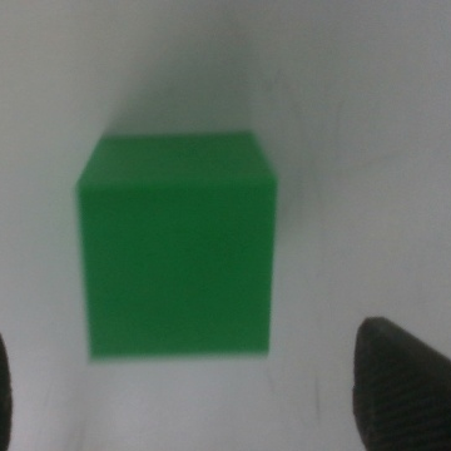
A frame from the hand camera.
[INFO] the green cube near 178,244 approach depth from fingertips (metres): 0.026
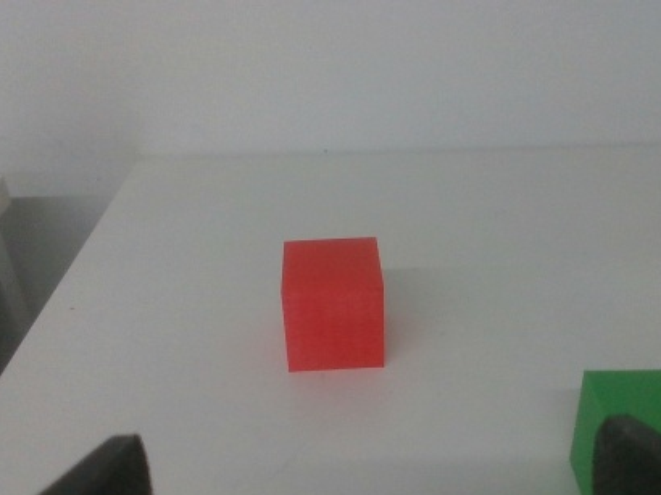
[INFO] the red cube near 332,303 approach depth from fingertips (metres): 0.230
